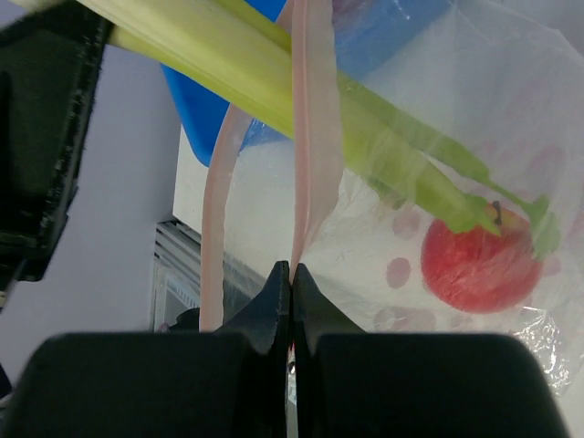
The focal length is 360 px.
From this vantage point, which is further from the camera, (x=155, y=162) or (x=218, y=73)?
(x=155, y=162)

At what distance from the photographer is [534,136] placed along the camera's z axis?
29.7cm

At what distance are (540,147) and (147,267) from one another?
29.04 inches

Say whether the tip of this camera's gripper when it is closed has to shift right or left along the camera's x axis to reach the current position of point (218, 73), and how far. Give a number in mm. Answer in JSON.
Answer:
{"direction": "left", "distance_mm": 28}

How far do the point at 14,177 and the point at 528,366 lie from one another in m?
0.154

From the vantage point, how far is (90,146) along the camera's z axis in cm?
59.0

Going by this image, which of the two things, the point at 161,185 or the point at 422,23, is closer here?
the point at 422,23

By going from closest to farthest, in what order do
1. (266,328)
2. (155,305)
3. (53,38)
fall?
1. (266,328)
2. (53,38)
3. (155,305)

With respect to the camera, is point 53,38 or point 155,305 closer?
point 53,38

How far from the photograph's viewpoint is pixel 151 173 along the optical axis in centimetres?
69.7

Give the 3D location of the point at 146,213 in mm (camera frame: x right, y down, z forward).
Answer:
(-304, -20, 725)

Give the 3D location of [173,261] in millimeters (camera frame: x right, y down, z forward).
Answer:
(-250, 79, 731)

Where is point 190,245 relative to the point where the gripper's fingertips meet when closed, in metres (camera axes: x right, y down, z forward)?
(-0.201, 0.025, 0.539)

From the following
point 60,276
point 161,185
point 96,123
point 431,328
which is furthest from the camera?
point 161,185

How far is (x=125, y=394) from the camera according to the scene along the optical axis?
0.031 metres

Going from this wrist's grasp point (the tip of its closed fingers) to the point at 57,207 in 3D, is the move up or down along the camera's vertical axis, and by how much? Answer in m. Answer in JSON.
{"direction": "up", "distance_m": 0.025}

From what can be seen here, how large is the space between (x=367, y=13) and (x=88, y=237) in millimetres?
595

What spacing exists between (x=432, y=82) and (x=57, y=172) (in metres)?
0.302

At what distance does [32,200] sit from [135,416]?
13.1 centimetres

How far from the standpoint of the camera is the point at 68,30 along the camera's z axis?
0.114 m

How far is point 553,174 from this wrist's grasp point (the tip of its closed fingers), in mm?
267

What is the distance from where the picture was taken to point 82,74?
12.0 cm

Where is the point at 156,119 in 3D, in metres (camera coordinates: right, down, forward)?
(-0.258, -0.192, 0.658)

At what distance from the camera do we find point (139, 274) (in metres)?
0.771

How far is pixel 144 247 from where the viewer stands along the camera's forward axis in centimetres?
75.6

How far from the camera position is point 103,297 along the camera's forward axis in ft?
2.379
